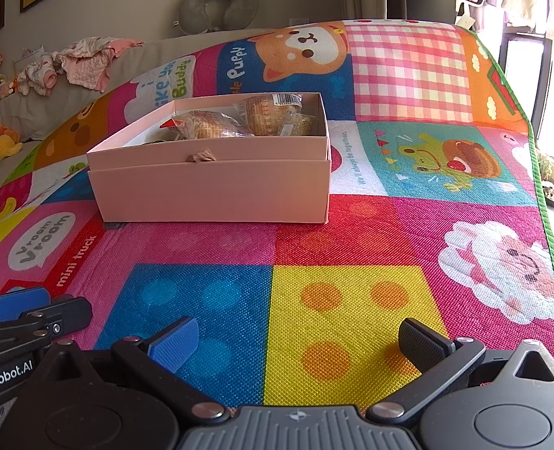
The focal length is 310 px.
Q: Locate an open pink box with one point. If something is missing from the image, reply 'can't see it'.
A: [216, 188]
